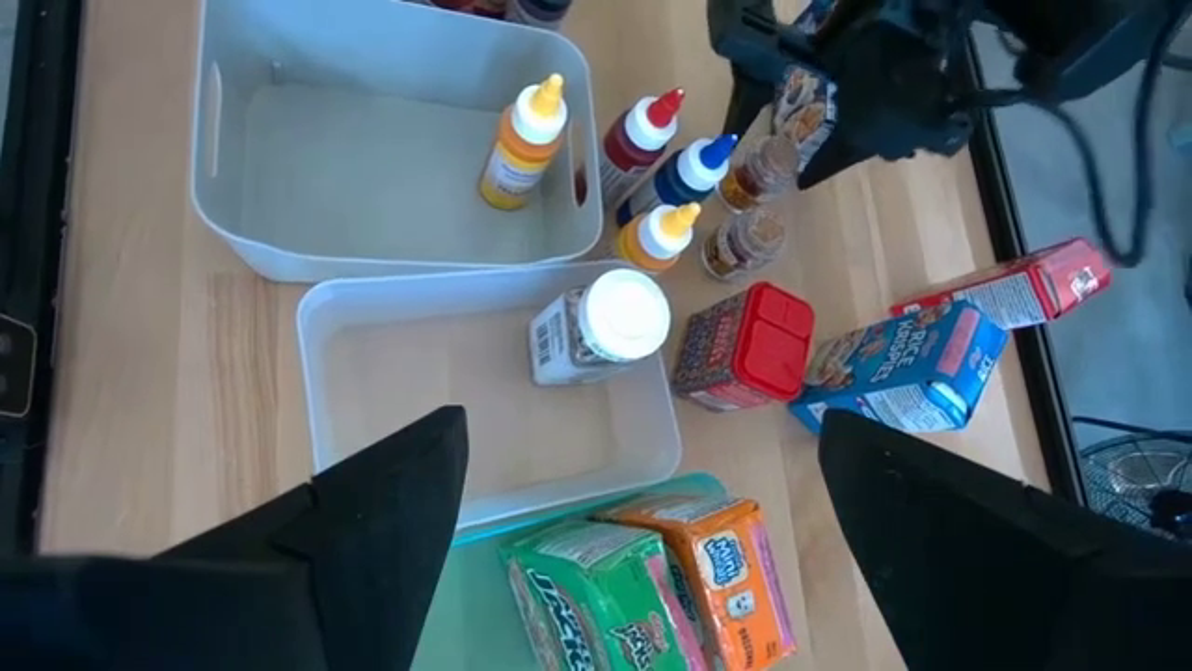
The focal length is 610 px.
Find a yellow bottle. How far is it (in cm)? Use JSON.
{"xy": [535, 114], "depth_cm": 30.7}
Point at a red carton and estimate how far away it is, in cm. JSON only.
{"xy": [1032, 287], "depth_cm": 40.4}
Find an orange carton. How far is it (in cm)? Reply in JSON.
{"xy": [710, 528], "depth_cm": 25.5}
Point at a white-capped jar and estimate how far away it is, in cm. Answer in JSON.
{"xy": [602, 327], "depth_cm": 29.0}
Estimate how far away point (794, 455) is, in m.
0.441
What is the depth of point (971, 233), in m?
0.572
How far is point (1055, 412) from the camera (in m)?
0.535
